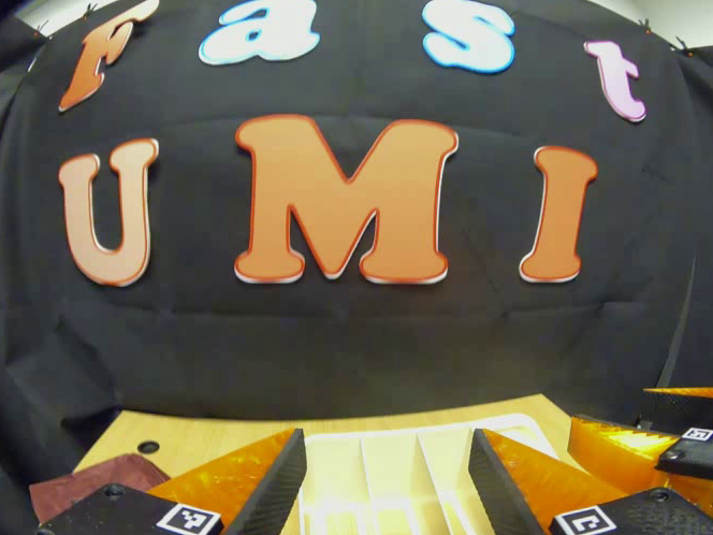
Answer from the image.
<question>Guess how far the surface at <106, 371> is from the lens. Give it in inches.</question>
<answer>22.7 in or so.</answer>
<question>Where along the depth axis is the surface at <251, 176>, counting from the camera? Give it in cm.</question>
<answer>Around 51.0 cm.</answer>
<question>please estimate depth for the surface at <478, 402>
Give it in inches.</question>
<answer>Its depth is about 28.2 in.</answer>
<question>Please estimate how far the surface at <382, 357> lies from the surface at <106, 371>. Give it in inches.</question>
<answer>I'd say 24.0 in.</answer>
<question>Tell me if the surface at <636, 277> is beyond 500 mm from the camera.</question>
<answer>Yes.</answer>
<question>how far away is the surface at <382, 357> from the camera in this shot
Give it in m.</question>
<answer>I'd say 0.645 m.</answer>
